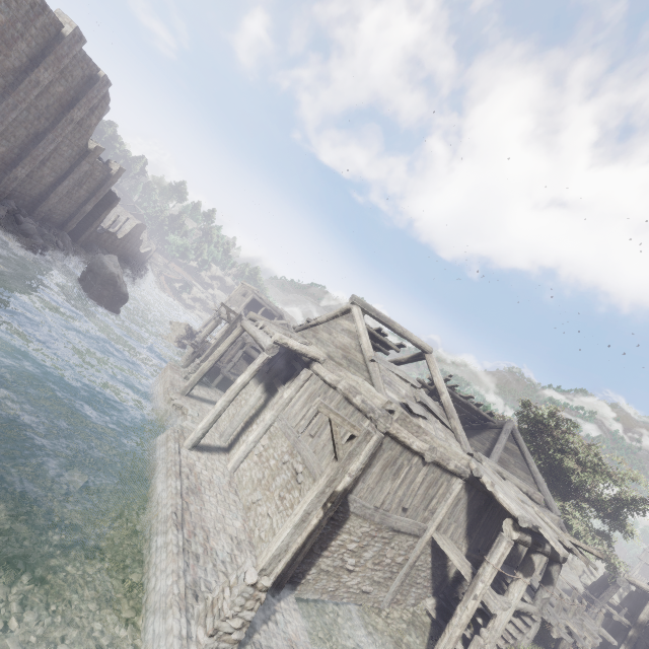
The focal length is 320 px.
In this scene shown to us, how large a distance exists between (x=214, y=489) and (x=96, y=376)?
338 inches

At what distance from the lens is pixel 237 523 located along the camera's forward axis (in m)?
10.2

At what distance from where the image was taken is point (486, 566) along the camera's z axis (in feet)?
32.6

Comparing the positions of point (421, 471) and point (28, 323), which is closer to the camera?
point (421, 471)

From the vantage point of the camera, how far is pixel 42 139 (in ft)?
77.8

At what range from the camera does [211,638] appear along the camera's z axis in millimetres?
6082

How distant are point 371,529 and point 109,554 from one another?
7126 millimetres

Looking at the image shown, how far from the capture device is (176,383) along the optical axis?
17.0 metres

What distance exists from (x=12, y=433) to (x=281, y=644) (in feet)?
29.1

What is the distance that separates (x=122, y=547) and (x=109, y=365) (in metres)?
11.8

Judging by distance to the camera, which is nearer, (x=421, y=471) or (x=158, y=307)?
(x=421, y=471)

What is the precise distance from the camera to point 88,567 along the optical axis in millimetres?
6988

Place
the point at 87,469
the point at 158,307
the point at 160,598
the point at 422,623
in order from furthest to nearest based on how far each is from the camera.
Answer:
the point at 158,307 → the point at 422,623 → the point at 87,469 → the point at 160,598

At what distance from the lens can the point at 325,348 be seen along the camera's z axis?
14125 mm

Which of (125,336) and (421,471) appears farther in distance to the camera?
(125,336)

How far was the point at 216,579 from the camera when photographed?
7773 millimetres

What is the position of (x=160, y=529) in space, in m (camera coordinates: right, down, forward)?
(-4.22, 5.29, 8.36)

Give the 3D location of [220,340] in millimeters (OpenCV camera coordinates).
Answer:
(-6091, 921, 19016)

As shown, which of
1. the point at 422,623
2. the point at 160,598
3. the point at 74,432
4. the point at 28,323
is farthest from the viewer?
the point at 28,323

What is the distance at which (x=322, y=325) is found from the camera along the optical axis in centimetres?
1523

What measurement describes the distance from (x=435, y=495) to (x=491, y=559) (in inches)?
88.6

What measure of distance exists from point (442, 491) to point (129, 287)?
4557 cm

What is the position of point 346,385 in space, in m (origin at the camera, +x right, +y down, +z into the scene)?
(0.76, 2.14, 11.34)
